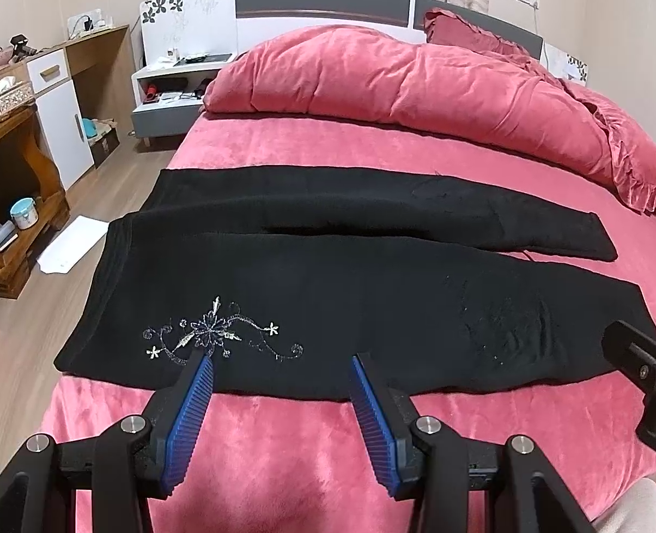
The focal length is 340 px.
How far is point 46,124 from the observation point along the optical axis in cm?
89.3

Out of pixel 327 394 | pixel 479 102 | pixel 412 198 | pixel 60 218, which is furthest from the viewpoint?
pixel 60 218

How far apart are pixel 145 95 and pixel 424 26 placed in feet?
5.221

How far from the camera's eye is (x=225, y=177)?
0.504m

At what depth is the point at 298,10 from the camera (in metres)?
1.385

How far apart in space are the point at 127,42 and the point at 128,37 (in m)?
0.030

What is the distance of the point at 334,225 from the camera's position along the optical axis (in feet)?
1.337

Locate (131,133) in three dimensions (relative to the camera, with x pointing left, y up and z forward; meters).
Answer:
(1.223, 0.863, 1.745)

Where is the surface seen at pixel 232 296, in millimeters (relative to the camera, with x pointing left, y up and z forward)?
(99, -32, 337)

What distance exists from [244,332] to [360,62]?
62.5cm

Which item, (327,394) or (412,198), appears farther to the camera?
(412,198)

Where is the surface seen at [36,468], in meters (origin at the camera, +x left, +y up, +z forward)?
(0.065, -0.048, 0.044)

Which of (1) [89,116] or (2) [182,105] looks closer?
(2) [182,105]

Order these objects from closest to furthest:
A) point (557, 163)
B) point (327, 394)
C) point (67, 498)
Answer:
1. point (67, 498)
2. point (327, 394)
3. point (557, 163)

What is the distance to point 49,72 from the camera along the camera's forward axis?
0.832 metres

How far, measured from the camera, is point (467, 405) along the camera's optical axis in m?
0.289

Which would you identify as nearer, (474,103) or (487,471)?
(487,471)

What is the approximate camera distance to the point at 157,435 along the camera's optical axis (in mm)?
67

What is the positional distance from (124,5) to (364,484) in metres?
2.329

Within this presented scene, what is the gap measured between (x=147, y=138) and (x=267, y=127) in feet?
3.965

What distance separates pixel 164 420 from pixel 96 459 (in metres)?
0.022

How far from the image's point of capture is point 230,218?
1.304ft

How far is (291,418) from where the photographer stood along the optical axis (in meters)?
0.265
